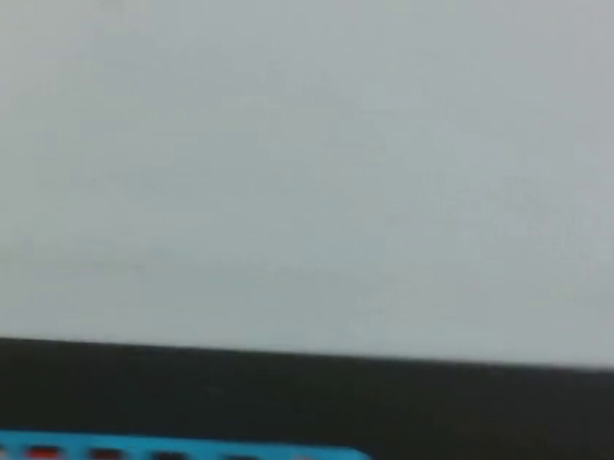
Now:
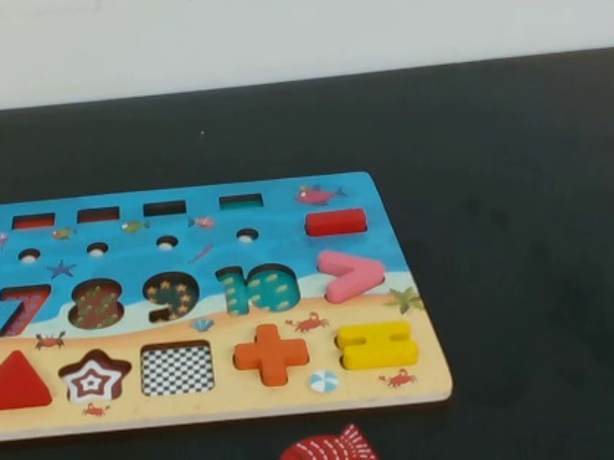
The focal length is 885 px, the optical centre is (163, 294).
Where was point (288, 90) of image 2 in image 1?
[299, 360]
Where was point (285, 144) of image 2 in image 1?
[291, 412]
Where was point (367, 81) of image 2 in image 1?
[375, 363]
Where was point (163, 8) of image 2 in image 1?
[193, 272]
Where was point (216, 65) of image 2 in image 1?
[235, 328]
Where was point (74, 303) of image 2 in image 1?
out of view
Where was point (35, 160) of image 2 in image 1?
[54, 393]
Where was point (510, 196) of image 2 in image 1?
out of view
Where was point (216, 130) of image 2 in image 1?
[227, 388]
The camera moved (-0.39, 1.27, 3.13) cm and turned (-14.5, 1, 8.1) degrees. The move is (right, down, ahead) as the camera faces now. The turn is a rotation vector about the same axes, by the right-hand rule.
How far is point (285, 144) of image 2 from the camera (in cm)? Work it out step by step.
Same point in image 1: (291, 412)
Lens distortion: small
With the camera's turn undone = (291, 412) rotated by (14.5, -1, -8.1) degrees = (275, 169)
Disparity in y = 169 − 144 = 25 px
Pixels from centre = 169 − 294 = -125 px
Depth = (focal length × move down − pixels from centre × move ahead) ÷ disparity = (885 × 1.27 − (-125) × 3.13) ÷ 25 = (1123.95 − (-391.25)) ÷ 25 = 1515.2 ÷ 25 = 60.6 cm
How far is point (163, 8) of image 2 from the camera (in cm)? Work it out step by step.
Same point in image 1: (193, 272)
Lens distortion: small
With the camera's turn undone = (193, 272) rotated by (14.5, -1, -8.1) degrees = (159, 39)
Disparity in y = 39 − 8 = 31 px
Pixels from centre = 39 − 294 = -255 px
Depth = (focal length × move down − pixels from centre × move ahead) ÷ disparity = (885 × 1.27 − (-255) × 3.13) ÷ 31 = (1123.95 − (-798.15)) ÷ 31 = 1922.1 ÷ 31 = 62.0 cm
